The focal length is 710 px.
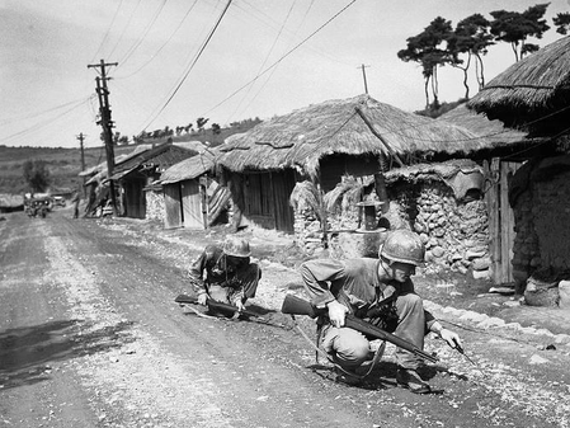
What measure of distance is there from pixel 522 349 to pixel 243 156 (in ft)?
58.3

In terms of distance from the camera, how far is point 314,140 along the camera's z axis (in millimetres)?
18911

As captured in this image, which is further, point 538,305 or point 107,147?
point 107,147

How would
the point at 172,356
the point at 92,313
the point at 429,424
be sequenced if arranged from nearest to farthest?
the point at 429,424 → the point at 172,356 → the point at 92,313

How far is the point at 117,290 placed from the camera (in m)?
13.8

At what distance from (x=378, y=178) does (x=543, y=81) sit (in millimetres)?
5979

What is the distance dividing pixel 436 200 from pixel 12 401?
30.0 ft

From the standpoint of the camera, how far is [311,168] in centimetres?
1781

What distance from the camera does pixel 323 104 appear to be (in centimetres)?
2283

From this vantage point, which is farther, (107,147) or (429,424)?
(107,147)

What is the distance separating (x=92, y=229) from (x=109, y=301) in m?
25.8

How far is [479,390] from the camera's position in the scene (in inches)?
239

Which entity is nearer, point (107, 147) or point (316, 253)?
point (316, 253)

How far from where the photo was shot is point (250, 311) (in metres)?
10.3

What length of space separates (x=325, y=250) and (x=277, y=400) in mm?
11845

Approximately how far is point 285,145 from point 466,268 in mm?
9153

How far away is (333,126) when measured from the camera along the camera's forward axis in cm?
1891

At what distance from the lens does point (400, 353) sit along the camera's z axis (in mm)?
7075

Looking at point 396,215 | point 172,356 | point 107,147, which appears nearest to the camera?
point 172,356

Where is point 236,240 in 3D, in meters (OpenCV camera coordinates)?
(-0.65, 0.36, 9.62)

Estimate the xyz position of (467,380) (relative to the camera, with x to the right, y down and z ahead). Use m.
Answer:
(1.63, 1.49, 6.41)

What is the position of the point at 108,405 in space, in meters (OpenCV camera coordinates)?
(-1.54, 1.68, 6.15)

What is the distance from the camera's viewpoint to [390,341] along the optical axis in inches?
236
